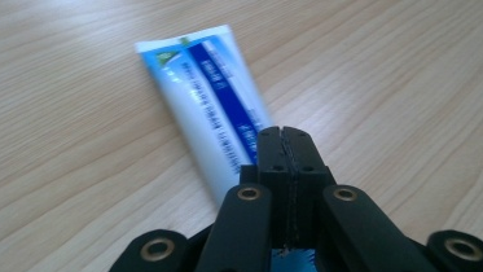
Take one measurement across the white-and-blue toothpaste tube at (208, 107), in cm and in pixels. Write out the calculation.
Real size ≈ 4.3 cm
Endpoints: (179, 123), (252, 84)
Size in pixels = √((252 − 179)² + (123 − 84)²) = 83 px
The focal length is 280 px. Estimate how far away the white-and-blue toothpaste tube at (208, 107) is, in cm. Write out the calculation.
Depth = focal length × real size ÷ size in pixels = 280 × 4.3 ÷ 83 = 14.5 cm
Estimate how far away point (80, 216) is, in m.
0.132
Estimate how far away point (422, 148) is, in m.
0.163
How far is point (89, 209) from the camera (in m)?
0.134
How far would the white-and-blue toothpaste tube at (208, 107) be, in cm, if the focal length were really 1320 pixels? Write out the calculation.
Depth = focal length × real size ÷ size in pixels = 1320 × 4.3 ÷ 83 = 68.4 cm
